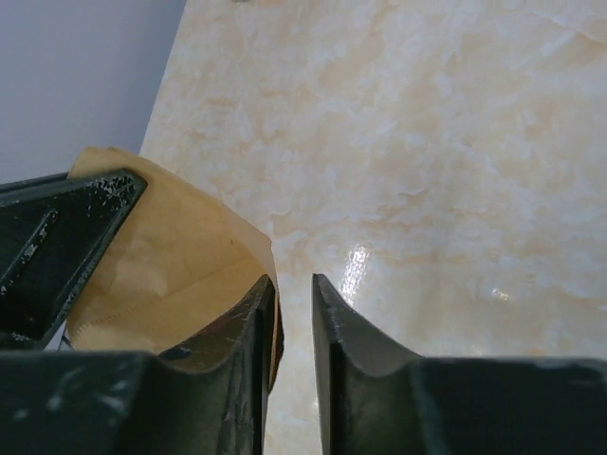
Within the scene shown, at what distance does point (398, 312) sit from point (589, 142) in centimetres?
19.6

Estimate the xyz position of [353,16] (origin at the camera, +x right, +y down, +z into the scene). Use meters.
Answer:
(0.055, -0.237, 0.408)

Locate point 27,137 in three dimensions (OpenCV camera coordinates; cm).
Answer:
(-39.0, -13.1, 52.0)

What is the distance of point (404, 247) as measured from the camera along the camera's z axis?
0.335m

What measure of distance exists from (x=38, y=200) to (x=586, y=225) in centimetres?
33.0

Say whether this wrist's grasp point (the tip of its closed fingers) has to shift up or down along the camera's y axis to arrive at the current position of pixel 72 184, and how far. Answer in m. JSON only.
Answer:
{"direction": "up", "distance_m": 0.039}

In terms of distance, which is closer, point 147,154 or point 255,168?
point 255,168

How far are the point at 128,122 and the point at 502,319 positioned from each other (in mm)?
614

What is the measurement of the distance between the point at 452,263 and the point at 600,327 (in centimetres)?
10.5

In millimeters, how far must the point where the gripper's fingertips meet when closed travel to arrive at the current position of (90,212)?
90

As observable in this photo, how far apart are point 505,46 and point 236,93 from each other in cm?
31.7

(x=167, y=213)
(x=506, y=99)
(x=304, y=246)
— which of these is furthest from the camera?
(x=304, y=246)

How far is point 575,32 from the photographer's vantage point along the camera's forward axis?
0.288m

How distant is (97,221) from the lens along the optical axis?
15.7 centimetres

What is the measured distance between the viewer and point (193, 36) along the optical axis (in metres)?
0.567

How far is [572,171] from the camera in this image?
0.899ft

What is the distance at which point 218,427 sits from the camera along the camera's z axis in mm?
51

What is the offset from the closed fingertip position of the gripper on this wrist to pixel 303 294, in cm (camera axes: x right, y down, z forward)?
(0.4, 4.6, 23.7)

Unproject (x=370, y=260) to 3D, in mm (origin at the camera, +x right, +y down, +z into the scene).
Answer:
(63, 28, 352)

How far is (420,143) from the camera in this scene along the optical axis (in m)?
0.342

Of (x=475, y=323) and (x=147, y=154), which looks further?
(x=147, y=154)

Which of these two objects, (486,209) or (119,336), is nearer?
(119,336)

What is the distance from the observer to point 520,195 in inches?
11.44

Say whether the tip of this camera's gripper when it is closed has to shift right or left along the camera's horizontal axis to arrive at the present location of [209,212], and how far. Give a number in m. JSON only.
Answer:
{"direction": "left", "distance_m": 0.039}

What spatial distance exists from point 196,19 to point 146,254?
533 mm

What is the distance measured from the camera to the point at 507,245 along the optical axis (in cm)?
29.0

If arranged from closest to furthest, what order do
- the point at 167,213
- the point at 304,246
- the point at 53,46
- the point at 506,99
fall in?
the point at 167,213, the point at 506,99, the point at 304,246, the point at 53,46
